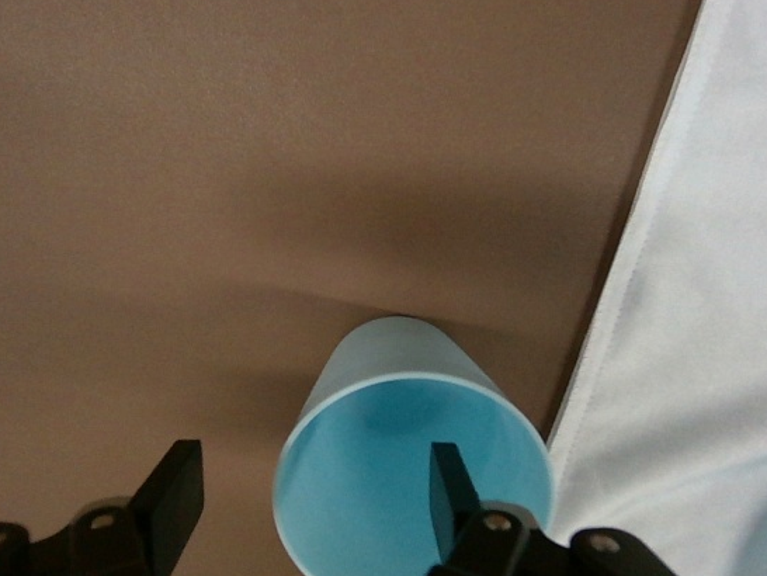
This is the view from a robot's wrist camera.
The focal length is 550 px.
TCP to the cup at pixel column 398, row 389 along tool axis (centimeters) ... 6.8
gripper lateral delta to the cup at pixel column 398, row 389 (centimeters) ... right 3.1
